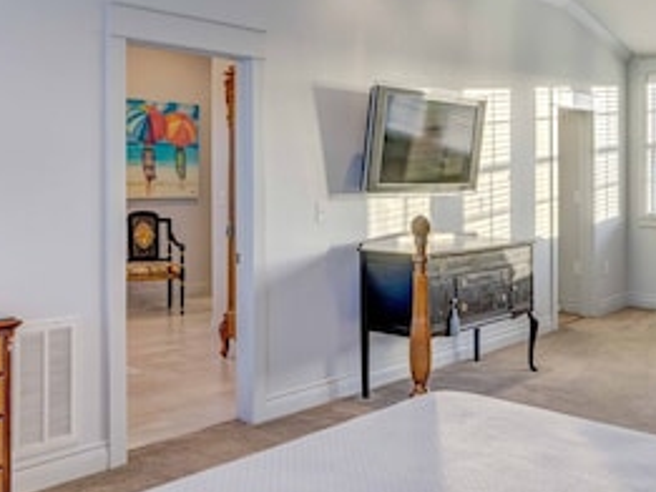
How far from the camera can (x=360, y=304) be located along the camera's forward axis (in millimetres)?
5142

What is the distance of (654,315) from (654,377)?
2.42 m

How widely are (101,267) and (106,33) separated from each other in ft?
3.58

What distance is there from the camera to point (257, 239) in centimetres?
454

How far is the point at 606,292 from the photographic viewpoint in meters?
7.82

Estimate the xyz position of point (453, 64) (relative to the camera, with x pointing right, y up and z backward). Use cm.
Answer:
(93, 135, -575)

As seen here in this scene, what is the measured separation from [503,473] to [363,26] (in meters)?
3.67

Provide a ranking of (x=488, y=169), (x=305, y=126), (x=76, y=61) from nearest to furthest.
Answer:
(x=76, y=61) < (x=305, y=126) < (x=488, y=169)

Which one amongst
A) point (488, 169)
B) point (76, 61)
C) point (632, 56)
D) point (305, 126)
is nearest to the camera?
point (76, 61)

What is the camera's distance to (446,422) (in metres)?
2.34

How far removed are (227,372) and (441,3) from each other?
9.89 ft

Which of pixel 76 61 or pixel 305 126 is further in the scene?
pixel 305 126

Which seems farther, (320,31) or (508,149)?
(508,149)

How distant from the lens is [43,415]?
12.2ft

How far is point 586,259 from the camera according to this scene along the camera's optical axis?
25.0 feet

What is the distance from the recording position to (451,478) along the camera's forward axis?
6.37 ft

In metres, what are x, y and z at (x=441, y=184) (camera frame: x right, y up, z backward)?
(0.81, 0.44, -5.59)

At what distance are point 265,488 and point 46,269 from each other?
2.13 meters

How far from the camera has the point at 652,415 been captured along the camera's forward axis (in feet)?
15.0

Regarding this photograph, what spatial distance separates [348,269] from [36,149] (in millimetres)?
2107

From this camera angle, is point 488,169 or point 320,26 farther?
point 488,169

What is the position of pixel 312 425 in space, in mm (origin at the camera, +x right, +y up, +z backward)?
(-63, -969, -4514)

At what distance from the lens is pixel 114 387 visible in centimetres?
394
